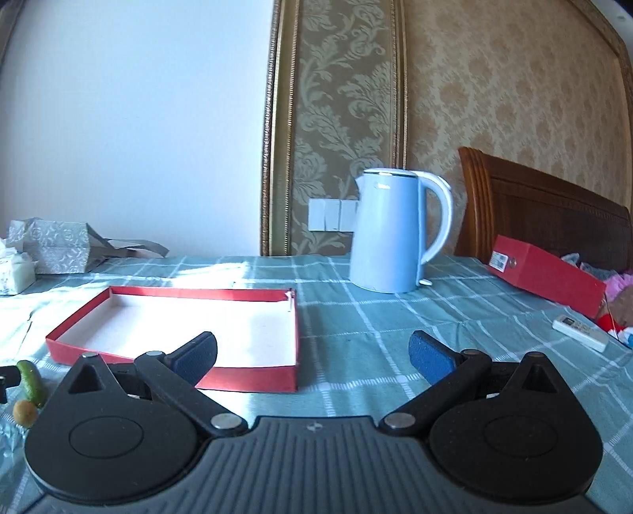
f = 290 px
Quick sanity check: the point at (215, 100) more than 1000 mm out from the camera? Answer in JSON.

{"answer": false}

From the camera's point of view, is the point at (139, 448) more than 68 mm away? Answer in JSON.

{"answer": false}

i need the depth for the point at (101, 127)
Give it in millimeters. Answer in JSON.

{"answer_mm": 702}

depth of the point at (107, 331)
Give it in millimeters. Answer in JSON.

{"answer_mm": 338}

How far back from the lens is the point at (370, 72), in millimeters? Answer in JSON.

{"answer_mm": 734}

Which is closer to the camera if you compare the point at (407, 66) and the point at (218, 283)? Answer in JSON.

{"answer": "point at (218, 283)"}

